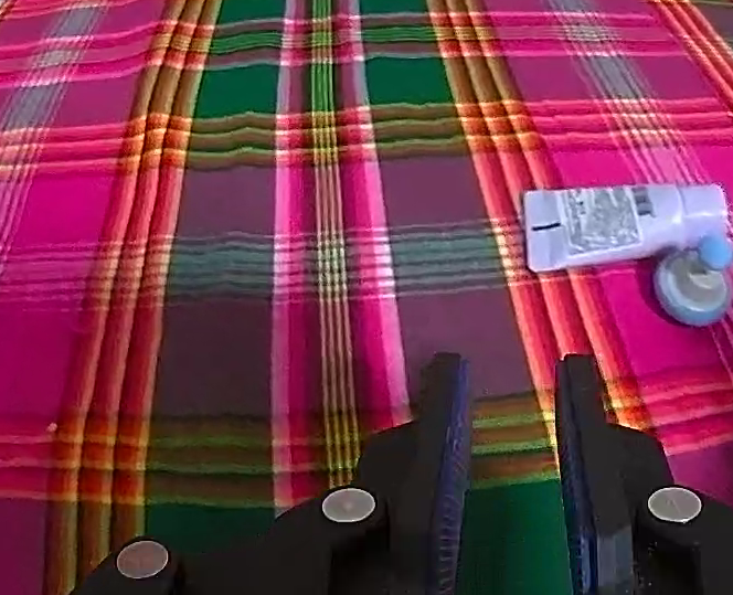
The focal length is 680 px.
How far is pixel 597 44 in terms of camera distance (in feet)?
1.01

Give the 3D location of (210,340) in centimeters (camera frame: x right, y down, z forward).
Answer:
(-4.9, 1.4, 21.0)

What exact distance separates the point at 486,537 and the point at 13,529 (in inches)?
5.24

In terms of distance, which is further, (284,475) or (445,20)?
(445,20)

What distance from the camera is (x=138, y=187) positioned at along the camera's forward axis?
25.4 cm

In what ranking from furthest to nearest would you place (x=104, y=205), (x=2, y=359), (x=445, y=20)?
(x=445, y=20), (x=104, y=205), (x=2, y=359)

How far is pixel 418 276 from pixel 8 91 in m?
0.23

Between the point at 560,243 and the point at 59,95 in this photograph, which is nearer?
the point at 560,243

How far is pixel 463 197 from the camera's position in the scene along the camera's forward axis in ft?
0.80

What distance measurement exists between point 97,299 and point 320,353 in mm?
81

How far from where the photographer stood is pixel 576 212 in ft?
0.74

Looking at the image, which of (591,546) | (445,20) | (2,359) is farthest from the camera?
(445,20)

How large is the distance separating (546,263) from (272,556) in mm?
162

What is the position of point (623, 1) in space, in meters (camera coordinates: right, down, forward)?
(0.142, -0.167, 0.339)

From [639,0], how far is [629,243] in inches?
8.41

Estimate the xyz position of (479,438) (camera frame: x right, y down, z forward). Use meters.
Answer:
(0.030, 0.040, 0.186)

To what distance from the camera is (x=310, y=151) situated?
263 mm

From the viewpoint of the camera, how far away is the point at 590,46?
12.09 inches

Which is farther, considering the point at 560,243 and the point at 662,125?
the point at 662,125

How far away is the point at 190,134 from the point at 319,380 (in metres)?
0.13

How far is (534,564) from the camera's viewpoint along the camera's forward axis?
163 millimetres

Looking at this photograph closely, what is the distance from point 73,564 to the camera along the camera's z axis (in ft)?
0.54

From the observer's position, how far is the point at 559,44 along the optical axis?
309 mm
